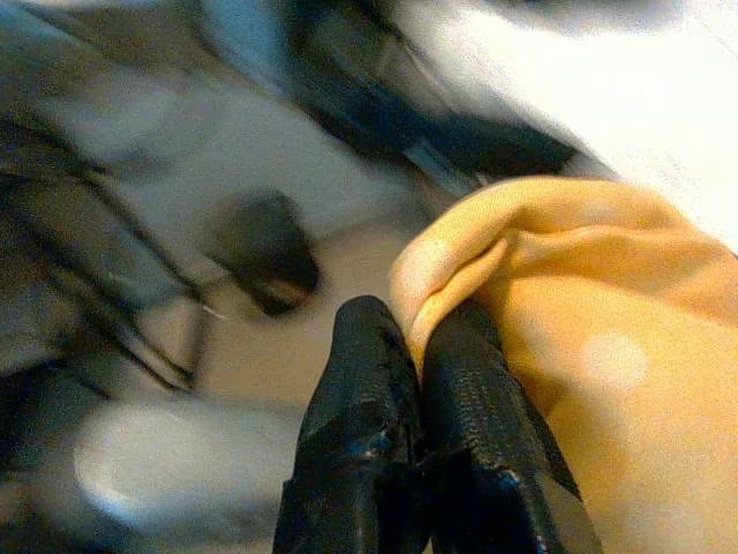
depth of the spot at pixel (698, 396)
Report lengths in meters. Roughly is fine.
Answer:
Approx. 0.08 m.
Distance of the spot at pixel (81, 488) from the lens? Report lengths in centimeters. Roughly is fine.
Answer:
Approx. 33 cm.
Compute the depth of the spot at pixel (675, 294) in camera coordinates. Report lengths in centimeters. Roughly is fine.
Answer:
Approx. 9 cm.
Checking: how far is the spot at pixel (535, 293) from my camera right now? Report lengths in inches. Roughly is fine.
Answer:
Approx. 3 in.
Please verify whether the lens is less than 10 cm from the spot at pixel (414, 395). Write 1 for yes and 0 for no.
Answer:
1
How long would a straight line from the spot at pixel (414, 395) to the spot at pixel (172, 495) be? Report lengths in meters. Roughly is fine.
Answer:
Approx. 0.30 m.
